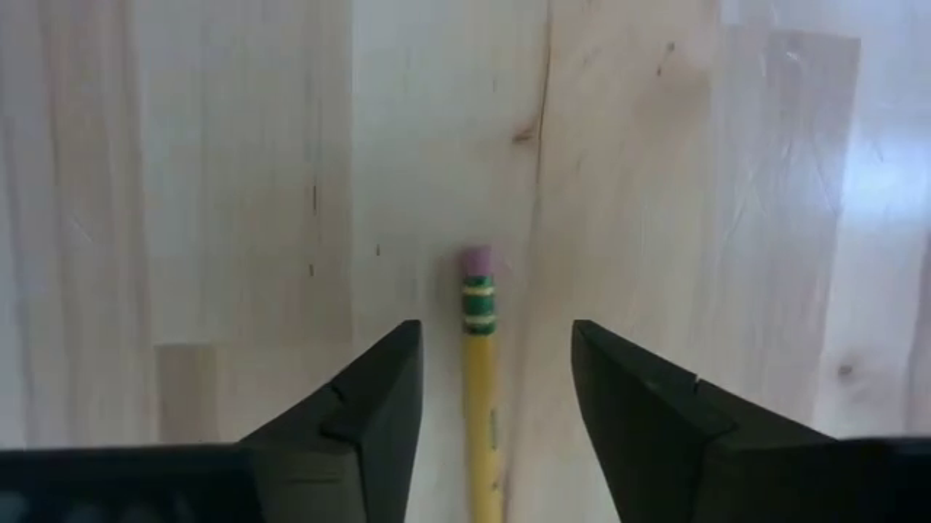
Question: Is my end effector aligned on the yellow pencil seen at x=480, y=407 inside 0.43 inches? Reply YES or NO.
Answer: NO

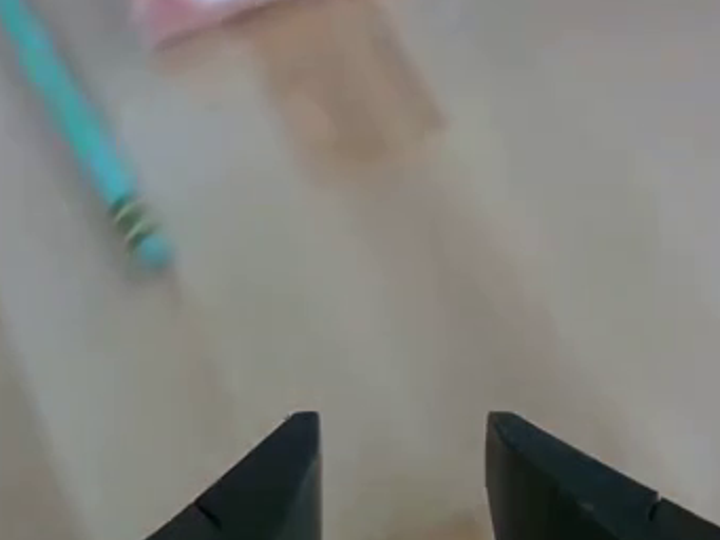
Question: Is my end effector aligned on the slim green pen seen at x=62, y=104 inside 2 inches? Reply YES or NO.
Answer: NO

